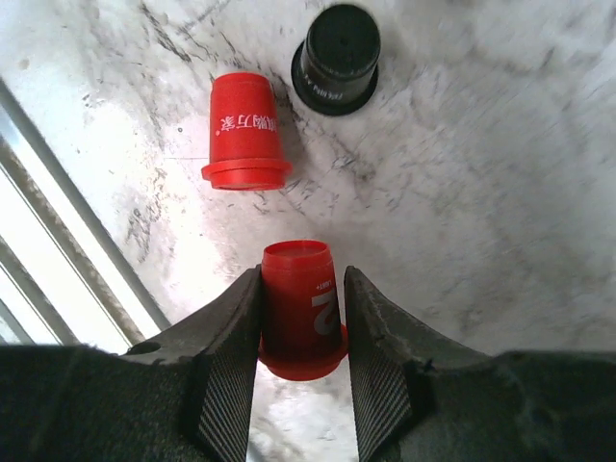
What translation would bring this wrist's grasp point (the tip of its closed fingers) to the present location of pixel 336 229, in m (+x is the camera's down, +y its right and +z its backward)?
(-0.020, 0.018, -0.029)

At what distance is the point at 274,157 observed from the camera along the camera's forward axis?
0.476 ft

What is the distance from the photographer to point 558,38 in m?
0.164

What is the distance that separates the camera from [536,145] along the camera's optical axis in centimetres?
17.2

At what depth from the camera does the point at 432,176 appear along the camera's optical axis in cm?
17.4

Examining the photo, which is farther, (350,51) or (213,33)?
(213,33)

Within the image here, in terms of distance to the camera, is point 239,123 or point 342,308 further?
point 342,308

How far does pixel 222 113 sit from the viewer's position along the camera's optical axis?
0.143 m

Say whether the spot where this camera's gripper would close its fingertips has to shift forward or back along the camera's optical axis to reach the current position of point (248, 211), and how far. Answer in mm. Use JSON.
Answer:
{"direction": "forward", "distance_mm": 28}

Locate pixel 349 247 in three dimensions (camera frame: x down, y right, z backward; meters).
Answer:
(0.007, 0.019, -0.180)

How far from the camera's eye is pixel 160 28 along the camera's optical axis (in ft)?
0.533

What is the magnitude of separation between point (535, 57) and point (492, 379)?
177mm

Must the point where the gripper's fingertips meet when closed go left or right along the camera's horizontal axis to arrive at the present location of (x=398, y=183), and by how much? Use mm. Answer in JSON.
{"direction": "right", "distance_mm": 47}

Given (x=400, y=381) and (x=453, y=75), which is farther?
(x=453, y=75)

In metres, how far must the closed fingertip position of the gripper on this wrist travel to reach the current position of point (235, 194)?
0.053

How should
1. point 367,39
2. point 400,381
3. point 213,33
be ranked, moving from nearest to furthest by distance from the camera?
point 400,381 → point 367,39 → point 213,33

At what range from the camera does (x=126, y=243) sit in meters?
0.179

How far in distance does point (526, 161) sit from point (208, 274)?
15.8cm

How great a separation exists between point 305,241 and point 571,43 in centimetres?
14.7

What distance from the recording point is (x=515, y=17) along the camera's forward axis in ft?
0.534

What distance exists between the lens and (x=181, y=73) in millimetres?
166

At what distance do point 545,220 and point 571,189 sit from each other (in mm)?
19

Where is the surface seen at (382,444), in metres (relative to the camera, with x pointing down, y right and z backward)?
(0.043, 0.015, -0.076)

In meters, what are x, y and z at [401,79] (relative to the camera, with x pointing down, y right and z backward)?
(-0.068, 0.041, -0.167)

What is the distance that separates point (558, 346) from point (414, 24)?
17.1 cm

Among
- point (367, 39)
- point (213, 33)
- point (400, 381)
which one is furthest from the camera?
point (213, 33)

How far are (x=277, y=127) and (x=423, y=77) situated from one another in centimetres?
7.0
